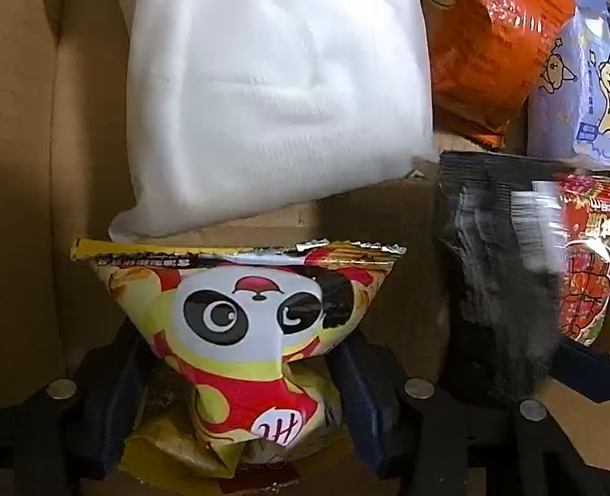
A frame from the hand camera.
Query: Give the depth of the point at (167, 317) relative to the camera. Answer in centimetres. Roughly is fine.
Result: About 8 centimetres
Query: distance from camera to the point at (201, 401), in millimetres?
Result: About 77 millimetres
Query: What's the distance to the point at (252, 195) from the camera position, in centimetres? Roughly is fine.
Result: About 10 centimetres
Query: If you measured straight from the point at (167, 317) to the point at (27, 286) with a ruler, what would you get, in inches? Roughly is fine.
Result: About 3 inches
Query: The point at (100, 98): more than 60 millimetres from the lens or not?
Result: Yes
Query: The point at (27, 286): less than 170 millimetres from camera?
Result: Yes
